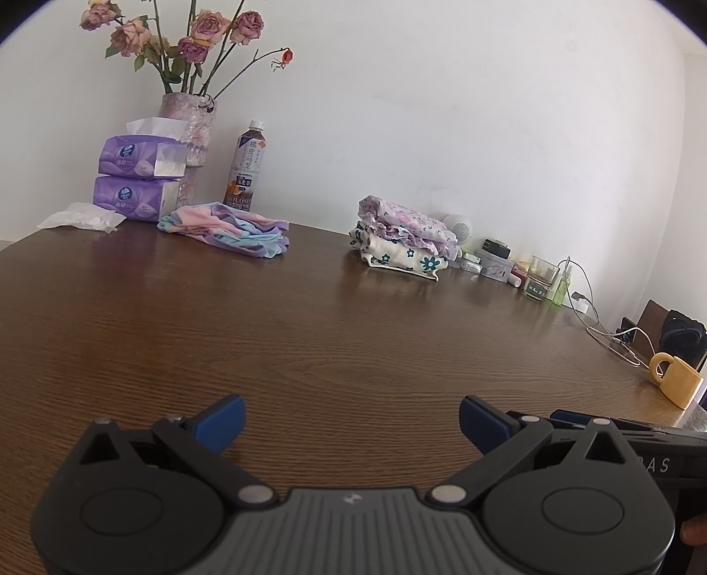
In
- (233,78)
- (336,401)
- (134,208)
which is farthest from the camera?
(233,78)

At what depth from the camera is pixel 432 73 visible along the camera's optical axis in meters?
0.64

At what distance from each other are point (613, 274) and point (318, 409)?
4.794 ft

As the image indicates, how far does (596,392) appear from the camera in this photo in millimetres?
342

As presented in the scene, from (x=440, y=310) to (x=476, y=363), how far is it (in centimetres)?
13.4

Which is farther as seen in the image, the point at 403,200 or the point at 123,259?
the point at 403,200

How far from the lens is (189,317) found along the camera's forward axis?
0.25m

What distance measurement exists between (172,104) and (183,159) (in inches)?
5.68

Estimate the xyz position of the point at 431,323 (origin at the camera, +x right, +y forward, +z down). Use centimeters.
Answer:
(9.5, 38.9, 0.4)

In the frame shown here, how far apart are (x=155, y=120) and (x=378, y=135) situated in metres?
0.50

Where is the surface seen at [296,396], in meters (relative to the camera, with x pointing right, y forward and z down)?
(-0.035, 0.202, 0.048)

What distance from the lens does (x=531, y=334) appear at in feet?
1.57

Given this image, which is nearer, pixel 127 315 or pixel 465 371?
pixel 127 315

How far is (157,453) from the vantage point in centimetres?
7.7

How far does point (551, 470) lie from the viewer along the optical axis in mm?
60

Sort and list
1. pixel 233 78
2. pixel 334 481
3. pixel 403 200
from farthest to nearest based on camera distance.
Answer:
pixel 403 200
pixel 233 78
pixel 334 481

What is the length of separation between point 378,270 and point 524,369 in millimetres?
289

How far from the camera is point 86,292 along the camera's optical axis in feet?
0.73

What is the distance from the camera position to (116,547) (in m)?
0.04

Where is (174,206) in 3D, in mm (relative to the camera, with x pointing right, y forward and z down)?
(-334, 523, -212)

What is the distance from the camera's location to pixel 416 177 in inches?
30.10

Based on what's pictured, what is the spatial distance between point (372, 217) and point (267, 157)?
0.32 m
